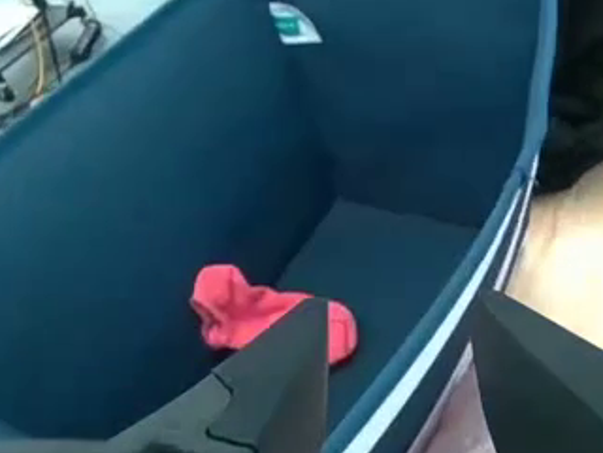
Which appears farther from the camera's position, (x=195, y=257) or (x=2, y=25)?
(x=2, y=25)

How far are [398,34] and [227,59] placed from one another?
0.448 ft

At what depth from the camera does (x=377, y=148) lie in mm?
549

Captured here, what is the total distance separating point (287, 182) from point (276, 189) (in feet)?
0.053

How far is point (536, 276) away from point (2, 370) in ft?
1.310

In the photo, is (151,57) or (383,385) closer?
(383,385)

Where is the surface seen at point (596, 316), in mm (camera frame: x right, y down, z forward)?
(232, 71, 463)

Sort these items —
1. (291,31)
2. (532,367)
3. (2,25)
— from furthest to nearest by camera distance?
1. (2,25)
2. (291,31)
3. (532,367)

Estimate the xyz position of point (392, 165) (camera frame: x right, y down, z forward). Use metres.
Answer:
(0.084, -0.056, 0.553)

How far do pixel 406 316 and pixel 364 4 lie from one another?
0.829ft

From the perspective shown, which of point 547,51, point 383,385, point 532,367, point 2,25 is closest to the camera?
point 532,367

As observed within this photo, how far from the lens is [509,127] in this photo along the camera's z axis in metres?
0.448

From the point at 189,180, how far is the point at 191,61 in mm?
89

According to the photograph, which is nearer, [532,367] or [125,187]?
[532,367]

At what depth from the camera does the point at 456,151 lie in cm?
49.7

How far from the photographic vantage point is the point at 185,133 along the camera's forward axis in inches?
18.53

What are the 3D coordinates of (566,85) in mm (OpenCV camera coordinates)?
(250, -133, 556)

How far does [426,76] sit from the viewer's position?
46.3cm

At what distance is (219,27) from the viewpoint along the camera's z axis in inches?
18.83

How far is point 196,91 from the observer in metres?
0.472

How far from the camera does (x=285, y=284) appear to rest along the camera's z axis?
57.8cm

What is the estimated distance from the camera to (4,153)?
36.8cm

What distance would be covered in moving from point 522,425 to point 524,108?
38.5 cm
